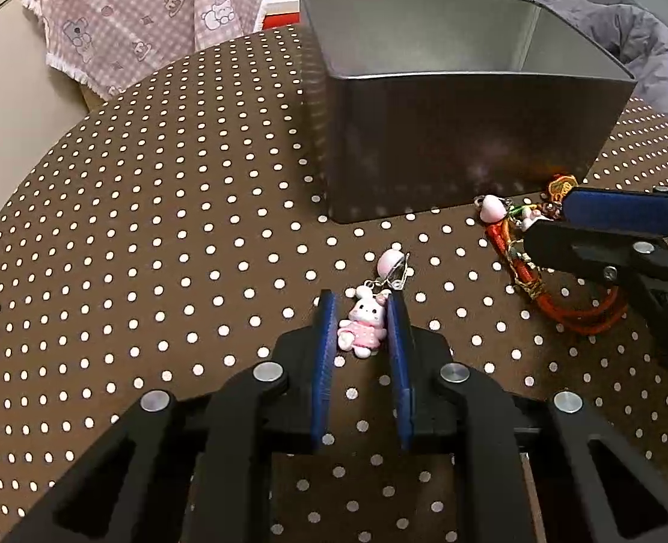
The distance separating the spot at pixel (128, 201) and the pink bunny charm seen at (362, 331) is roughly 123mm.
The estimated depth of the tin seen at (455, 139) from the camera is 121mm.
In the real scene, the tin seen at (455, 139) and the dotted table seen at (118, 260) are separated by 143mm, point to point.
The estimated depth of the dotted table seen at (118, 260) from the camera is 140mm.
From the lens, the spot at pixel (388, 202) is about 146mm away.
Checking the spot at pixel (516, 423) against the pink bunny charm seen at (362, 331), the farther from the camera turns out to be the pink bunny charm seen at (362, 331).
